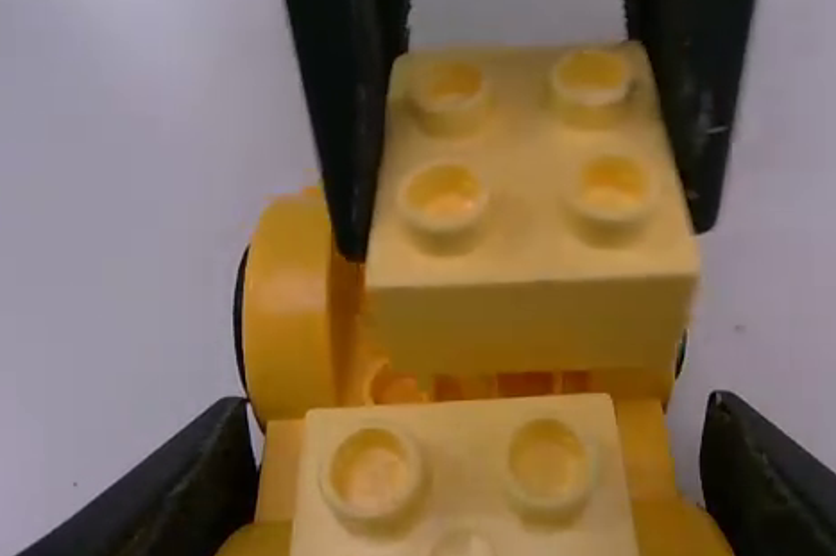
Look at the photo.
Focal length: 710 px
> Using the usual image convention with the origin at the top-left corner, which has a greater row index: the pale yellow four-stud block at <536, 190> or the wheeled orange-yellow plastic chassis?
the wheeled orange-yellow plastic chassis
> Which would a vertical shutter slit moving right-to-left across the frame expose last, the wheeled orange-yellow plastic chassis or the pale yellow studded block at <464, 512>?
the pale yellow studded block
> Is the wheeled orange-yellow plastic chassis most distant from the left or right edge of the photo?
left
